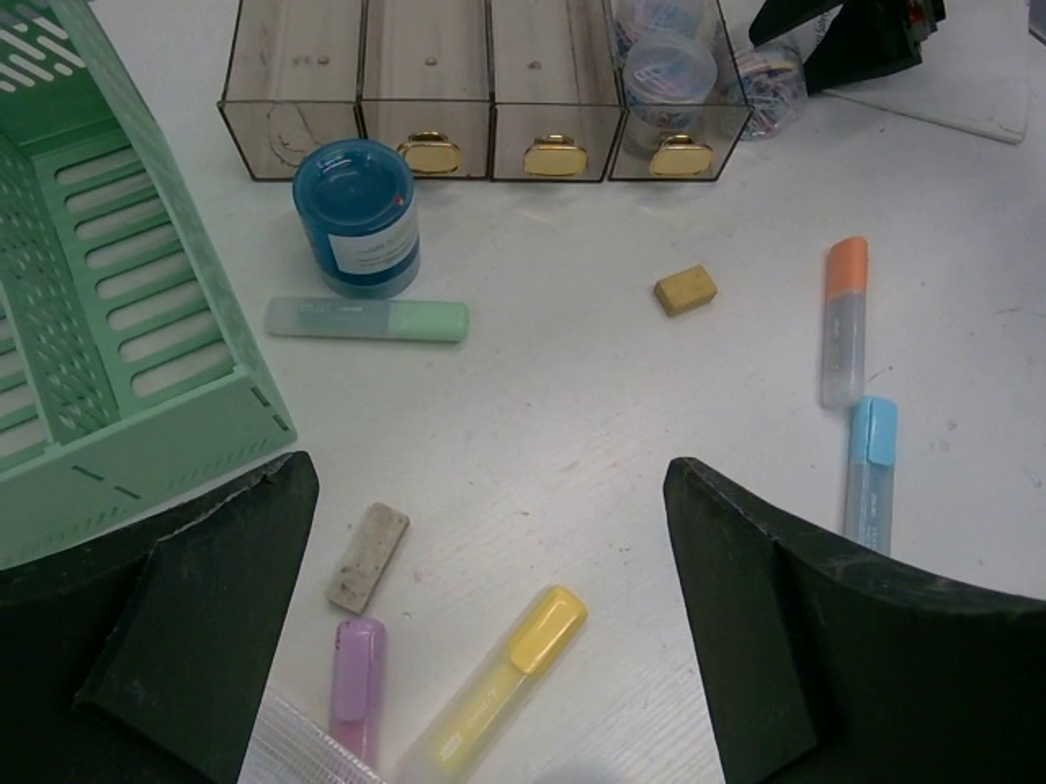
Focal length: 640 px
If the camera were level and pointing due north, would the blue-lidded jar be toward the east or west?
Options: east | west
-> west
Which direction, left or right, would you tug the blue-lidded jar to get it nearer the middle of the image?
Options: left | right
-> right
